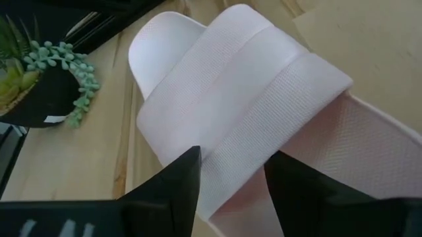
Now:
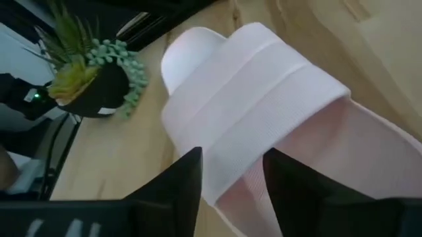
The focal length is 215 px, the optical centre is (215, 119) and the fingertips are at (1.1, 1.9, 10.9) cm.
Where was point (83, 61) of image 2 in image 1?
[20, 66]
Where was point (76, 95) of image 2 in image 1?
[13, 104]
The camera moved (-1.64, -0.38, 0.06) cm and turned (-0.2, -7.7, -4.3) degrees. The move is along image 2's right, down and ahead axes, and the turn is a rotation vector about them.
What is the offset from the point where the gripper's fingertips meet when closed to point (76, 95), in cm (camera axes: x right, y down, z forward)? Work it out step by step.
Match in image 1: (13, 104)
Lens distortion: small
Without the rotation = (13, 104) rotated by (0.2, 7.7, 4.3) degrees = (63, 92)
Shift in x = 63 − 76 = -13 px
Pixels from centre = 63 − 215 = -152 px
Depth = (focal length × move right − pixels from centre × move ahead) ÷ shift = (215 × (-1.64) − (-152) × 0.06) ÷ (-13) = (-352.6 − (-9.12)) ÷ (-13) = -343.48 ÷ (-13) = 26.4 cm
Right of the camera ≈ -17.3 cm
Down from the camera ≈ -2.9 cm
Offset = (right, down, depth) − fingertips = (-17.3, -2.9, 26.4) − (1.1, 1.9, 10.9) = (-18.4, -4.8, 15.5) cm
Between the fingers? no
